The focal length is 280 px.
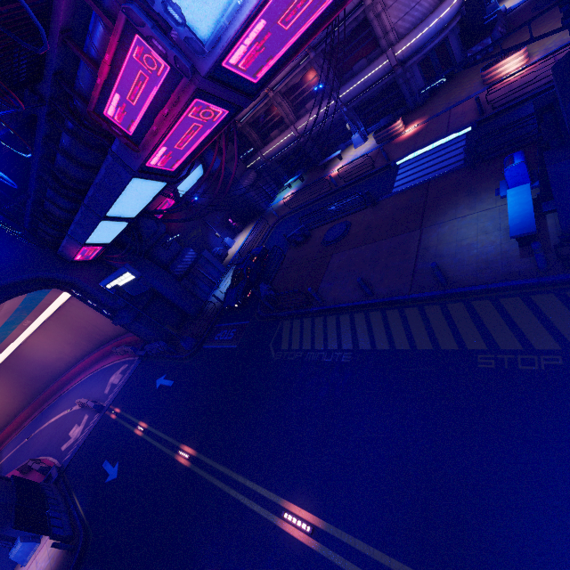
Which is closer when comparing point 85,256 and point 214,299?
point 85,256

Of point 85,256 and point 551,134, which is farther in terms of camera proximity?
point 85,256

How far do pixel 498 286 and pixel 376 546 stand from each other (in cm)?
788

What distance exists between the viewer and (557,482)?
5.64 m

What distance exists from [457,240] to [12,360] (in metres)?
51.0

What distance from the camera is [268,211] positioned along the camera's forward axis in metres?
30.9

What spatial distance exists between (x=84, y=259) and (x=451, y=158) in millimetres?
25012

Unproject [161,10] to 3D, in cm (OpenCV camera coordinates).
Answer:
(-235, -523, 543)

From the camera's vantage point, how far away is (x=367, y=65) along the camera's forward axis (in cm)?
2211

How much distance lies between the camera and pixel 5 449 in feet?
126

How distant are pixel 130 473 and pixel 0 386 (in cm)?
3857

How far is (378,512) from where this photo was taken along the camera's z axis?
720cm

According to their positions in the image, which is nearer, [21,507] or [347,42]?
[21,507]

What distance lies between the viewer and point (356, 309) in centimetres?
1249

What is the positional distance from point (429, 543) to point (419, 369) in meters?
4.18

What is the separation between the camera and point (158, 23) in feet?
20.5

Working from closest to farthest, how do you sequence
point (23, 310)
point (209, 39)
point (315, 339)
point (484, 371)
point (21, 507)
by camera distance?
1. point (209, 39)
2. point (484, 371)
3. point (315, 339)
4. point (21, 507)
5. point (23, 310)

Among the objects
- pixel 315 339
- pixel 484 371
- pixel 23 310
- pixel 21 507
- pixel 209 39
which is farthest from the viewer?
pixel 23 310

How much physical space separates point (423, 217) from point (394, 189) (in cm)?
458

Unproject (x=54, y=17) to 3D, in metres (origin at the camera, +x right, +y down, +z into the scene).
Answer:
(-5.38, -6.25, 6.66)

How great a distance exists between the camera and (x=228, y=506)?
400 inches

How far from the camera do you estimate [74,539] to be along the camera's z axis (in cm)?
1454

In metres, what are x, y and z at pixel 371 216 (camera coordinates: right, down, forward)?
(4.98, -3.91, 16.34)
